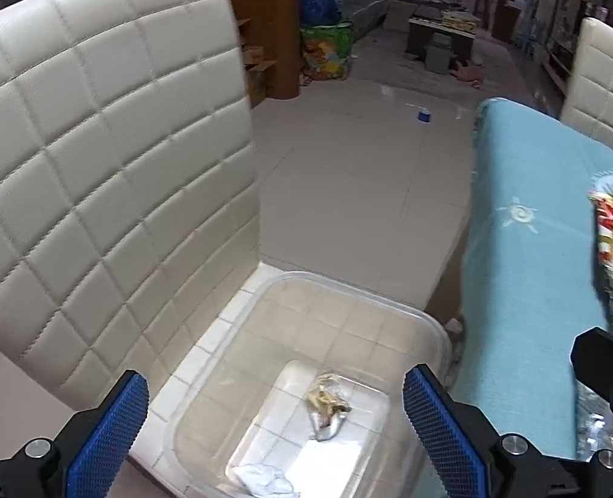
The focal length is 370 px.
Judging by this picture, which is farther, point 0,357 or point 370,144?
point 370,144

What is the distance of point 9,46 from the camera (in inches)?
6.91

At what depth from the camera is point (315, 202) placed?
1.475 meters

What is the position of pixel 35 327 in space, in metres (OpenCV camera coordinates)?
(-0.225, 0.063, 0.245)

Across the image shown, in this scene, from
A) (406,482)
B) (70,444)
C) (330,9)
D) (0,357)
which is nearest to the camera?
(70,444)

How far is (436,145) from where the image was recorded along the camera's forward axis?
1849 mm

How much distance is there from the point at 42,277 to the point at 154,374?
0.830 feet

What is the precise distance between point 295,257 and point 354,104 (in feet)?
4.274

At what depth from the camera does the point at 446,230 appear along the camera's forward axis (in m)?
1.399

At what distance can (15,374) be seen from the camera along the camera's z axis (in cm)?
88.0

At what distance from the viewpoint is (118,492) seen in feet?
2.311

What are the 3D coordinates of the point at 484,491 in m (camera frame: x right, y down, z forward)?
(0.039, 0.050, 0.059)

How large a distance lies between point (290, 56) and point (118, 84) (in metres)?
1.994

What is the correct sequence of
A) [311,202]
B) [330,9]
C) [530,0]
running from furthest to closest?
[530,0] → [330,9] → [311,202]

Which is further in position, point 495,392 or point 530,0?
point 530,0

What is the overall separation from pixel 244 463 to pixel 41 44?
0.494 metres

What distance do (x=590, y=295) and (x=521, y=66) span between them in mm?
4516

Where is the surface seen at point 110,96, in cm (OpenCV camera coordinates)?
(-16.7, -13.7, 27.1)

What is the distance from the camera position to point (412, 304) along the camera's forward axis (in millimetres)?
1157

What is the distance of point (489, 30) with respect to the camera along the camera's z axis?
443.4cm

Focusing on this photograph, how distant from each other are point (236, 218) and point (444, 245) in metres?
1.045

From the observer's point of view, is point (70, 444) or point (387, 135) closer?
point (70, 444)

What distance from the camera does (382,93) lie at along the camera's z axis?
90.39 inches
